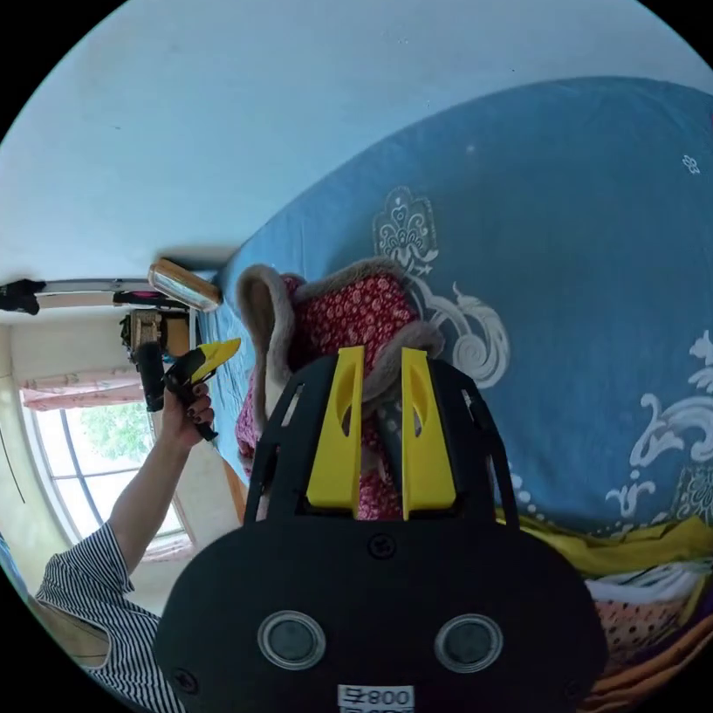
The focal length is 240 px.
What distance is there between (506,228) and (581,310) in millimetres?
97

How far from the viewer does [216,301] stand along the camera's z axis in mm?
941

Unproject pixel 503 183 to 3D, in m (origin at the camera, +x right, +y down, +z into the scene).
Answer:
(0.132, -0.163, 0.167)

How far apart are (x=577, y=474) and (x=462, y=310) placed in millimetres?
186

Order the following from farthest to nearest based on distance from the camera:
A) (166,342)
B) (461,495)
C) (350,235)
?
(166,342) > (350,235) > (461,495)

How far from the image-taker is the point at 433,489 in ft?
0.198

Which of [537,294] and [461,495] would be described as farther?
[537,294]

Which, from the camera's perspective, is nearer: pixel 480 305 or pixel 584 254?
pixel 584 254

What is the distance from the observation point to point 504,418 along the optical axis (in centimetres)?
18.9

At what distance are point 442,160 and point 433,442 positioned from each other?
0.291m

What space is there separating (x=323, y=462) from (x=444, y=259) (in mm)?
222

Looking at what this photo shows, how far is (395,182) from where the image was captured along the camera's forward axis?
26.0cm

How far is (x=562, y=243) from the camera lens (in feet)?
0.457

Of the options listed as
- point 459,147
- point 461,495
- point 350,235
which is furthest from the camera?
point 350,235

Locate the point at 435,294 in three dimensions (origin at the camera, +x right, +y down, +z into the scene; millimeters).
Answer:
(79, -63, 233)

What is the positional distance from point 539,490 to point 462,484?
0.191 meters

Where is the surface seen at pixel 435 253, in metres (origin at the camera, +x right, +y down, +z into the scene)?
(0.080, -0.106, 0.229)

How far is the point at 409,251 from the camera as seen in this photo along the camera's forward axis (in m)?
0.252

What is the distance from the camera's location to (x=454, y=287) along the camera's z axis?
0.713ft

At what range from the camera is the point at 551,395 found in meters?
0.157

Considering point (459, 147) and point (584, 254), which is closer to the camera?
point (584, 254)

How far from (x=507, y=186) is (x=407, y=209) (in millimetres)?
118

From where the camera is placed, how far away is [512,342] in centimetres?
18.1
